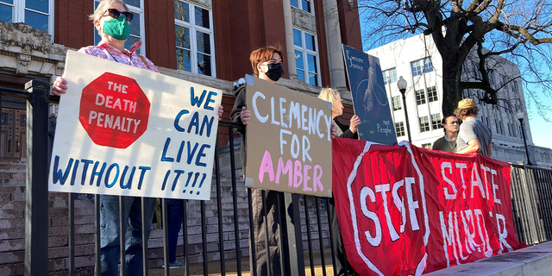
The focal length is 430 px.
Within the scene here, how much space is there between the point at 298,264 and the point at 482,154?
12.1ft

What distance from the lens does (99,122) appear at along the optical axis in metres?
2.41

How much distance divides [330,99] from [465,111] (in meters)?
2.27

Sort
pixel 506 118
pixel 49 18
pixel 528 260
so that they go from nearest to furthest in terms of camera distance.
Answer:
pixel 528 260, pixel 49 18, pixel 506 118

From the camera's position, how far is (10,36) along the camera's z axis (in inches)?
545

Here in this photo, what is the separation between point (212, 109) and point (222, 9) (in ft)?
64.7

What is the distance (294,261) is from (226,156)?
511 inches

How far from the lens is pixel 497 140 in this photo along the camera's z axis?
46.0 meters

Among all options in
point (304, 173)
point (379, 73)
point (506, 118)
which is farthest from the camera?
point (506, 118)

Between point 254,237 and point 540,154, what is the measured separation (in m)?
58.5

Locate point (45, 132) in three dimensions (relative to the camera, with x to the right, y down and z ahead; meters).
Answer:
(-1.24, -0.03, 2.30)

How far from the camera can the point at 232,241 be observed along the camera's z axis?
7.62 metres

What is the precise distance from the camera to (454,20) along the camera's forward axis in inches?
521

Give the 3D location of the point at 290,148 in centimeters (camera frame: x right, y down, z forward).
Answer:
(11, 9, 339)

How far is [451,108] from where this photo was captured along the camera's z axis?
1280 cm

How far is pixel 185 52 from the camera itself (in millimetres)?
19547

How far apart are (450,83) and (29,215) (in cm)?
1293

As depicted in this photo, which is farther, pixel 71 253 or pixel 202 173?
pixel 202 173

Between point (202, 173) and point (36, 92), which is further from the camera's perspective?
point (202, 173)

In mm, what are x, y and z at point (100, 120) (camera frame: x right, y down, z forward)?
(-989, -100, 2418)

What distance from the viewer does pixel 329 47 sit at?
24828mm

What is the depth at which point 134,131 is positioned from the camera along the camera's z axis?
8.37ft

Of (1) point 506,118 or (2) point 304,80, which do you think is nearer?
(2) point 304,80
